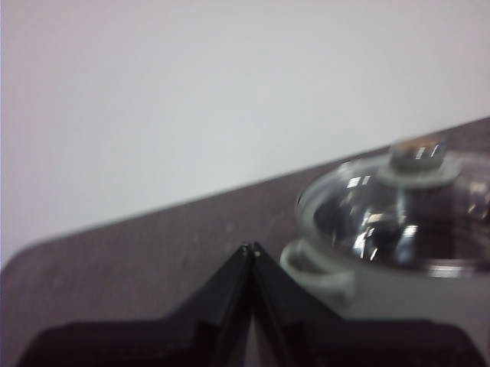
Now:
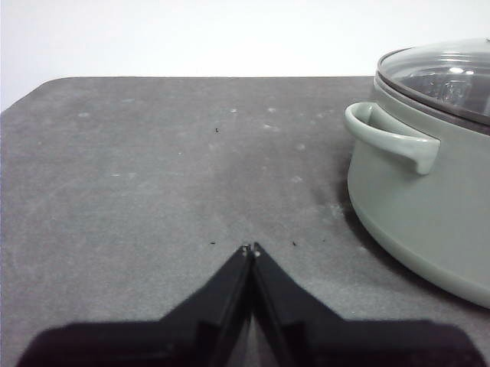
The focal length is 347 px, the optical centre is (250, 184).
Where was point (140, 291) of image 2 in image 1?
out of view
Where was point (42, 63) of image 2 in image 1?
[8, 239]
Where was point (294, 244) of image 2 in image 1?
out of view
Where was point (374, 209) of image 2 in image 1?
hidden
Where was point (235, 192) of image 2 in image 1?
hidden
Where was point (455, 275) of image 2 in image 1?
out of view
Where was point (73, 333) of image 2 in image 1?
on the gripper
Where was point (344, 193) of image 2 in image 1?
hidden
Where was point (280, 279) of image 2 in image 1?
on the gripper
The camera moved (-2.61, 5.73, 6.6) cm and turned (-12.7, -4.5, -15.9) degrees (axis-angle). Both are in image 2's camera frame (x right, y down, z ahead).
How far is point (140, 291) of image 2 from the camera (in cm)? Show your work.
Match in image 1: out of view, so can't triangulate
Depth ≈ 25.9 cm
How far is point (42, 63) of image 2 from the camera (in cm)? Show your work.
Match in image 1: (8, 239)
Lens distortion: small
Corrected for the turn = (8, 239) rotated by (12.7, 4.5, 15.9) degrees = (49, 100)
Shift in y = 100 − 63 = 37 px
Pixels from centre = 100 − 184 = -84 px
Depth = (focal length × move down − pixels from centre × move ahead) ÷ shift = (347 × 5.73 − (-84) × 6.6) ÷ 37 = (1988.31 − (-554.4)) ÷ 37 = 2542.71 ÷ 37 = 68.7 cm
